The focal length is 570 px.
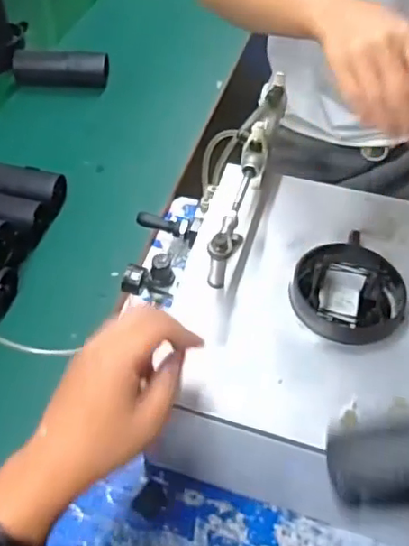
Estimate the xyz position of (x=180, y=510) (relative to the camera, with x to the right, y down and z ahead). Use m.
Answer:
(-0.026, 0.232, 0.575)

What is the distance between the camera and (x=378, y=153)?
0.87 metres

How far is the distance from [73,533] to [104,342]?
26.0cm

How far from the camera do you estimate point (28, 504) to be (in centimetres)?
36.5

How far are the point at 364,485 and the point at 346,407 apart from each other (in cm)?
13.9

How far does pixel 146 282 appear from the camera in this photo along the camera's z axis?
60.0 cm

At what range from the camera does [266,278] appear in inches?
22.57

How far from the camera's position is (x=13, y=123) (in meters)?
0.93

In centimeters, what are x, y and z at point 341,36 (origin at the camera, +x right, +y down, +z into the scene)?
(12.3, -21.6, 51.3)

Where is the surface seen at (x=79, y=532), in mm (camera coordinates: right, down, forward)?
(-123, 247, 555)

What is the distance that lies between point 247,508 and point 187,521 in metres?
0.06

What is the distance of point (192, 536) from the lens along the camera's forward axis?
56.1 cm

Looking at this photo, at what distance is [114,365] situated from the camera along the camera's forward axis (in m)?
0.39

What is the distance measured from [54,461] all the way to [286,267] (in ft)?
1.00

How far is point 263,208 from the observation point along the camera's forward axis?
2.018ft

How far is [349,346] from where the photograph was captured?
521 mm

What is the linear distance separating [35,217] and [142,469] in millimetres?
354
